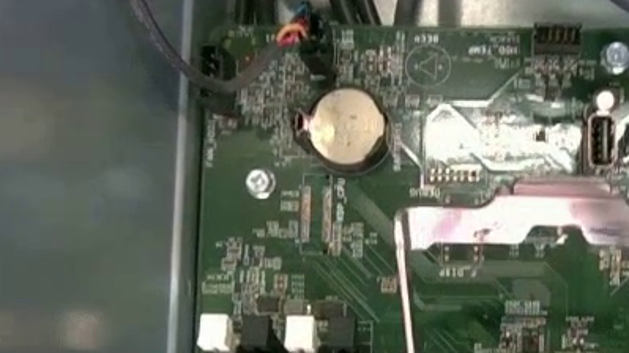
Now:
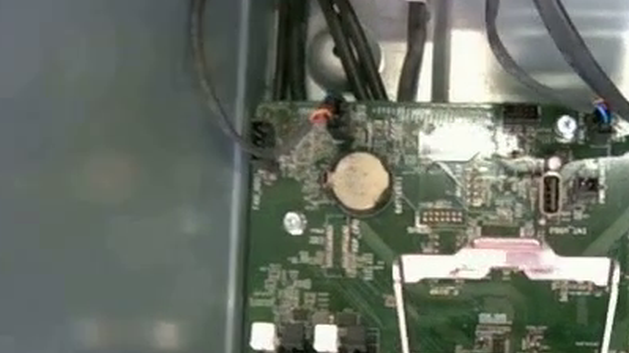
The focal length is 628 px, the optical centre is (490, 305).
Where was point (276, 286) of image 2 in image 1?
[236, 266]
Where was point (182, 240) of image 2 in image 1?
[93, 195]
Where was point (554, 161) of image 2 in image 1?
[604, 98]
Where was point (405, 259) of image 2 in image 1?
[413, 214]
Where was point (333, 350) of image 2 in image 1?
[310, 350]
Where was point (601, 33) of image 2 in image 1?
out of view
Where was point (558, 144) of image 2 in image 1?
[606, 80]
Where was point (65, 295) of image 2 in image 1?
out of view
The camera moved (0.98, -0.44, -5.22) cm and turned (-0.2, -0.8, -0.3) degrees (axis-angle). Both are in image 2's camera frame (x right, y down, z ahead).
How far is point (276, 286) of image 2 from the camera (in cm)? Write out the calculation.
Same point in image 1: (236, 266)
Lens distortion: small
Corrected for the turn = (236, 266) rotated by (0.2, 0.8, 0.3) degrees = (246, 263)
Disparity in x = 246 - 276 = -30 px
Pixels from centre = 246 - 490 = -244 px
Depth = (focal length · move right - pixels from centre · move ahead) / disparity = (628 · 0.98 - (-244) · (-5.22)) / (-30) = (615.44 - 1273.68) / (-30) = -658.24 / (-30) = 21.9 cm
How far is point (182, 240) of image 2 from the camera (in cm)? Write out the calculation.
Same point in image 1: (93, 195)
Lens distortion: small
Corrected for the turn = (93, 195) rotated by (0.2, 0.8, 0.3) degrees = (106, 192)
Disparity in x = 106 - 182 = -76 px
Pixels from centre = 106 - 490 = -384 px
Depth = (focal length · move right - pixels from centre · move ahead) / disparity = (628 · 0.98 - (-384) · (-5.22)) / (-76) = (615.44 - 2004.48) / (-76) = -1389.04 / (-76) = 18.3 cm
